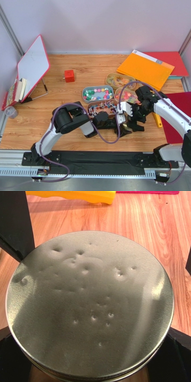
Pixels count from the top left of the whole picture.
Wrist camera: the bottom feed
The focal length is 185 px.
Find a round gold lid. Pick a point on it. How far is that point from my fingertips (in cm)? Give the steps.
Where the fingertips would meet: pixel (90, 318), depth ≈ 14.9 cm
Round gold lid: pixel (90, 302), depth ≈ 8.4 cm
Forward = object depth − fingertip depth = 8.4 − 14.9 = -6.5 cm
Right of the fingertips ≈ 0.0 cm
Down from the fingertips ≈ -1.6 cm
Total distance = √(forward² + right² + down²) = √((-6.5)² + 0.0² + (-1.6)²) = 6.7 cm
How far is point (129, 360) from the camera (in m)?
0.071
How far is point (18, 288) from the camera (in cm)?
8.8
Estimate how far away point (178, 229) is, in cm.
21.2
